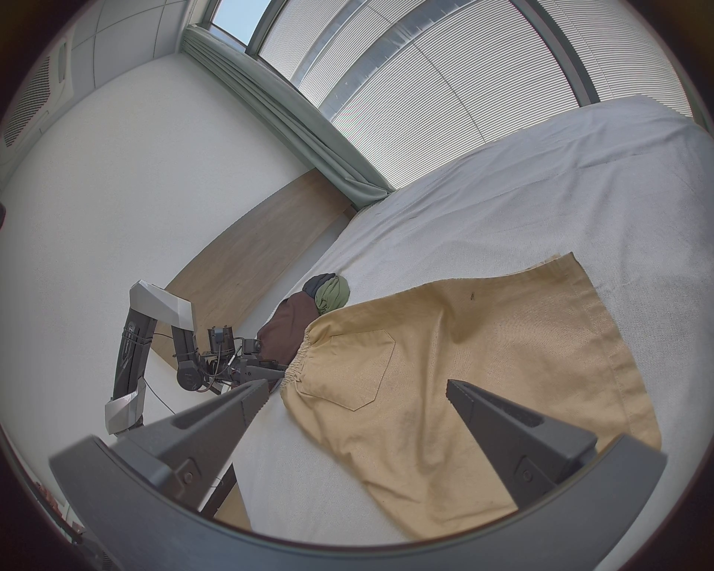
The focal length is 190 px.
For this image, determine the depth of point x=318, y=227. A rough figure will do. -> approx. 1.21 m
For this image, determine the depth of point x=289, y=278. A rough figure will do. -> approx. 1.05 m
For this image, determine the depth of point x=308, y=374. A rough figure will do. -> approx. 0.29 m
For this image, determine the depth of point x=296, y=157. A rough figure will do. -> approx. 1.23 m
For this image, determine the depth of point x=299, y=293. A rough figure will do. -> approx. 0.63 m
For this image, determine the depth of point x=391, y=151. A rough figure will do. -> approx. 1.05 m
